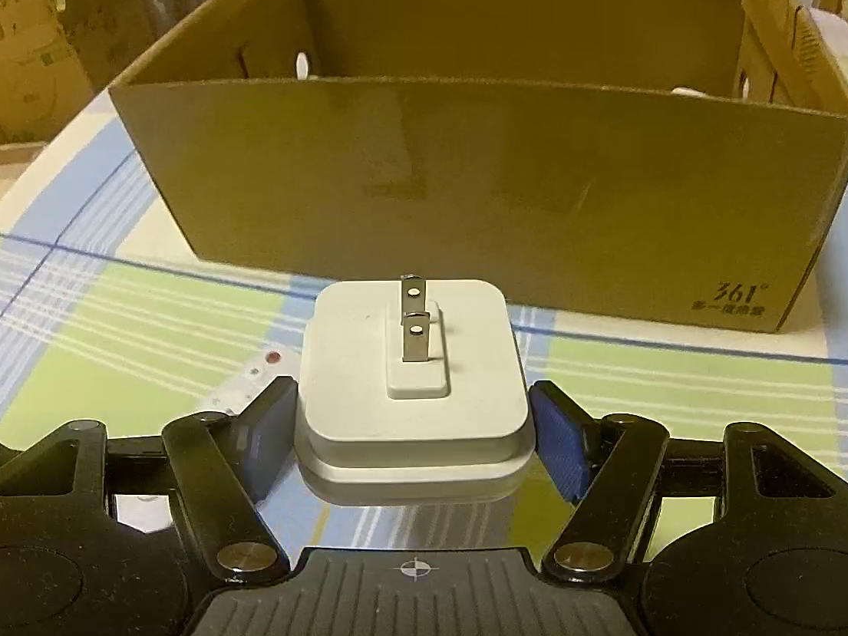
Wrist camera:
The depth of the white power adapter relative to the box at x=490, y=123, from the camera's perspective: closer.
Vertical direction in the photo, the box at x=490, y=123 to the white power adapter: down.
